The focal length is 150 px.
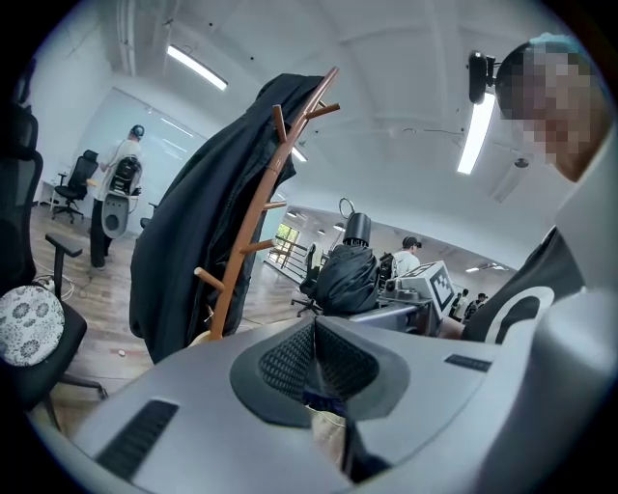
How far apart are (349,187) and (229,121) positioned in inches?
142.25

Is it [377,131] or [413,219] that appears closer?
[377,131]

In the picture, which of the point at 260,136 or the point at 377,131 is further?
the point at 377,131

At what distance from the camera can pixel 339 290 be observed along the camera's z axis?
0.169 m

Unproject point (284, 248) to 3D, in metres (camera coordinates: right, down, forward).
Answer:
(-0.844, 0.062, 4.646)

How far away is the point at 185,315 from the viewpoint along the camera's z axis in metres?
0.285

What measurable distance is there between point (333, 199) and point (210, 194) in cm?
408.9

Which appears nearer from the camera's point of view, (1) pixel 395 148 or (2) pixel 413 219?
(1) pixel 395 148

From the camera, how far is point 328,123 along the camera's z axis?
2.703m

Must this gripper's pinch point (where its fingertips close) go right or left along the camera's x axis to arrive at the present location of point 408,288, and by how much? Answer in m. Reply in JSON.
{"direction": "right", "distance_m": 0.144}

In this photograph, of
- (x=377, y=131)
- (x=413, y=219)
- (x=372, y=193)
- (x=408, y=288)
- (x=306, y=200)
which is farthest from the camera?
(x=306, y=200)

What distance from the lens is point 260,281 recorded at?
3027 millimetres

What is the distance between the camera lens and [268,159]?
0.309 metres

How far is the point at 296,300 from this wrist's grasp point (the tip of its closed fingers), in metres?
2.617

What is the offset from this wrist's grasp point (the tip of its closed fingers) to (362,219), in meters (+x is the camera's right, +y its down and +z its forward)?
(0.076, -0.097, 0.116)

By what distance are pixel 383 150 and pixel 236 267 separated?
12.190 ft

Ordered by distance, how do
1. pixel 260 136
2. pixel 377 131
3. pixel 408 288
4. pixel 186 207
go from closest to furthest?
pixel 408 288 → pixel 186 207 → pixel 260 136 → pixel 377 131

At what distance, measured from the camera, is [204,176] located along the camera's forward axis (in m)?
0.265

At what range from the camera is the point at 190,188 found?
252 mm

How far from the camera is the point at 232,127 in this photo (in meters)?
0.286

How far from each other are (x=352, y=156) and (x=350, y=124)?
2.817ft

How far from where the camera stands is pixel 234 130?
0.285 meters

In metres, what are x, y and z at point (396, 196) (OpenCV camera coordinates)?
(2.068, -1.213, 3.115)

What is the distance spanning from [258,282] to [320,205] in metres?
2.785

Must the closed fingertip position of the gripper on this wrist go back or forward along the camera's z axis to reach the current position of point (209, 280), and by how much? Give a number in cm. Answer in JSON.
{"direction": "forward", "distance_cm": 15.8}

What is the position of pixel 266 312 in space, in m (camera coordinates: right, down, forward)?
(-0.632, 0.956, 1.963)

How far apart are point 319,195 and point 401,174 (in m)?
2.368
